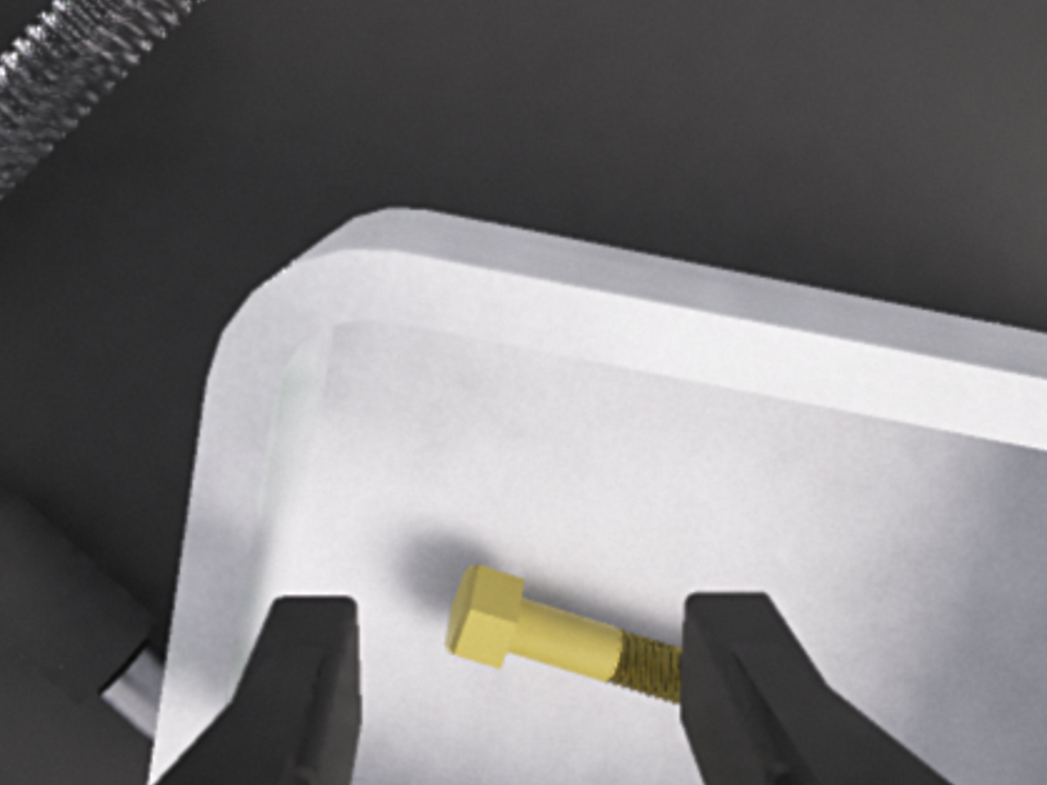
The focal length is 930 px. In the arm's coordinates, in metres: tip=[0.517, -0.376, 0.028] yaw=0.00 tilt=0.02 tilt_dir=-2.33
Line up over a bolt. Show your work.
Bolt: at (553, 638)
Spot straight below the gripper: (508, 513)
Gap right in the image ≈ 0.006 m
Gap up in the image ≈ -0.014 m
Image right, in the arm's axes = (cos(yaw), sin(yaw)) = (cos(0.00), sin(0.00)) = (1.000, 0.000)
Image up, in the arm's axes = (-sin(yaw), cos(yaw)) = (0.000, 1.000)
Move = gap right × image right + gap up × image up = 0.006 × (1.000, 0.000) + (-0.014) × (0.000, 1.000) = (0.006, -0.014) m
Target = tip + move = (0.517, -0.376) + (0.006, -0.014) = (0.523, -0.390) m
Distance to move = √(0.006² + (-0.014)²) = 0.015 m
Lined up before the move (within 0.02 m)? 0.015 < 0.02, so yes
